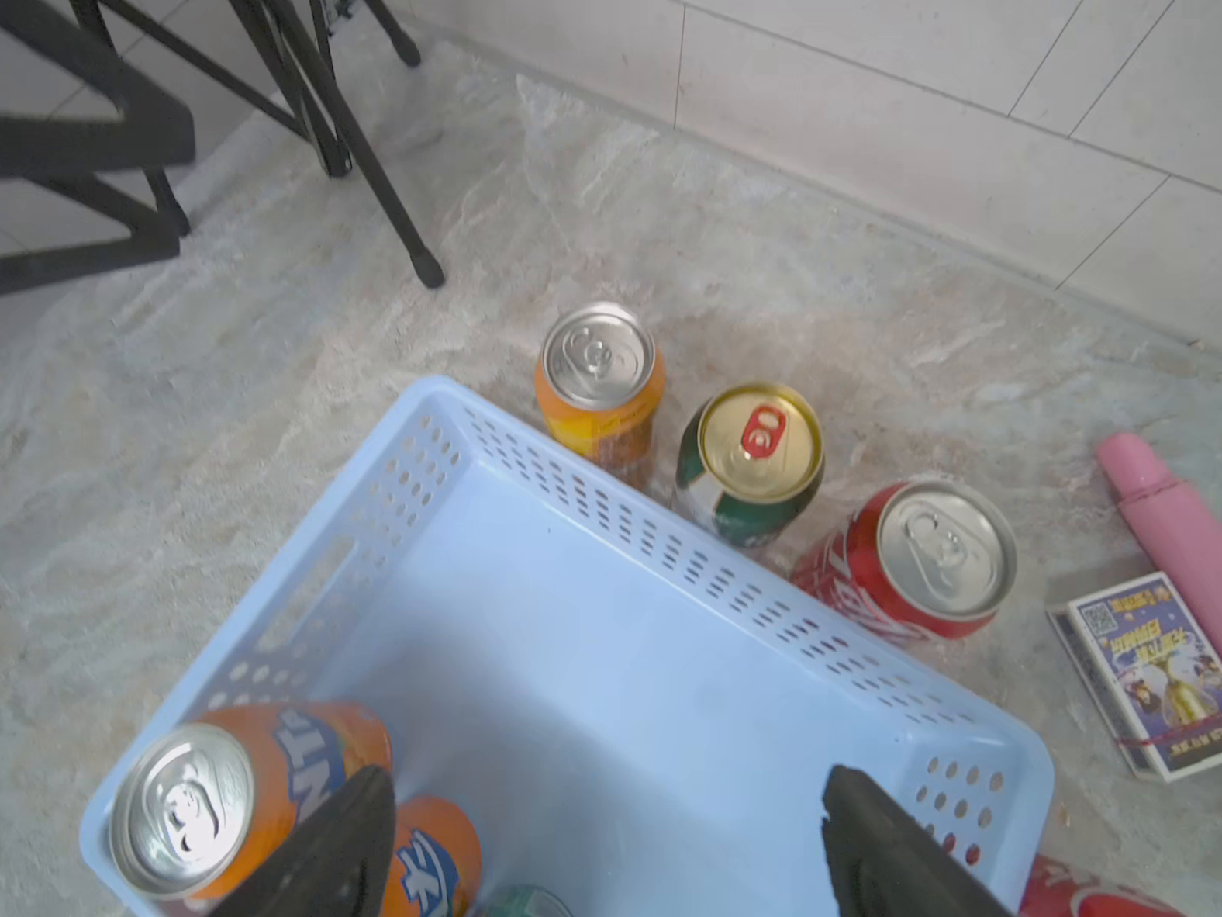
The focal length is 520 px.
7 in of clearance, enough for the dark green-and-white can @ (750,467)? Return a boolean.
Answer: True
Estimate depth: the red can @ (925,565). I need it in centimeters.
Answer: 21.2 cm
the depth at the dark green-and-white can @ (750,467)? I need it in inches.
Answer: 9.0 in
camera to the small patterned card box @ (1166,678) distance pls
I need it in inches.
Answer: 10.9 in
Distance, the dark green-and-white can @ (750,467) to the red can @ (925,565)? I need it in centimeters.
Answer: 7.8 cm
